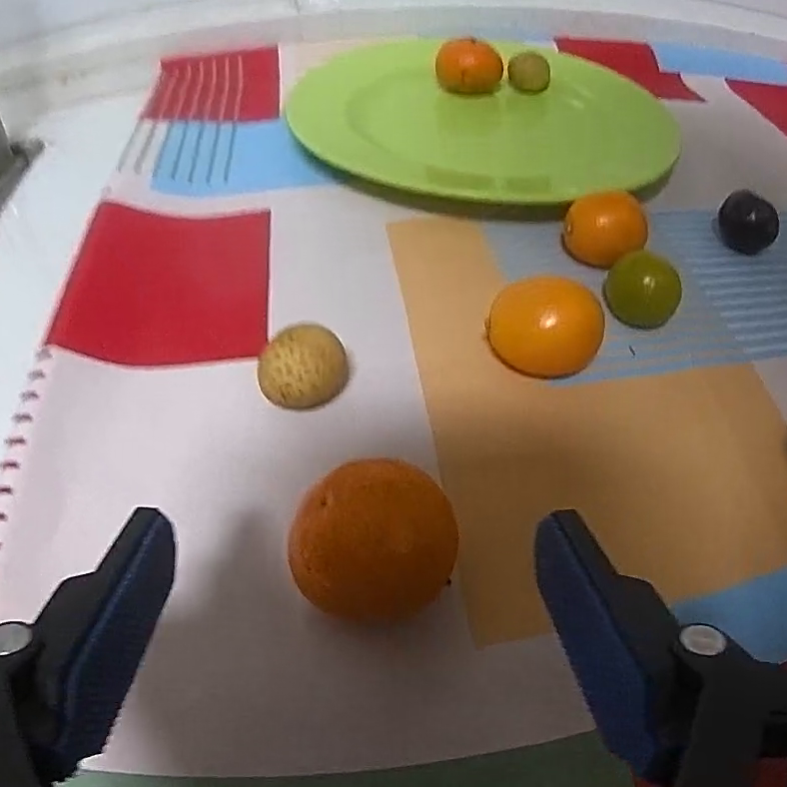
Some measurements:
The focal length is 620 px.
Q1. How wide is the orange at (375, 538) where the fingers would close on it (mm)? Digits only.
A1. 38

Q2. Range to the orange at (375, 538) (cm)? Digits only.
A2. 12.4

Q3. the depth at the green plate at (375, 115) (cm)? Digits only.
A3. 32.2

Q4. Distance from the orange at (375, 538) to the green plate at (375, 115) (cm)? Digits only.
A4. 26.2

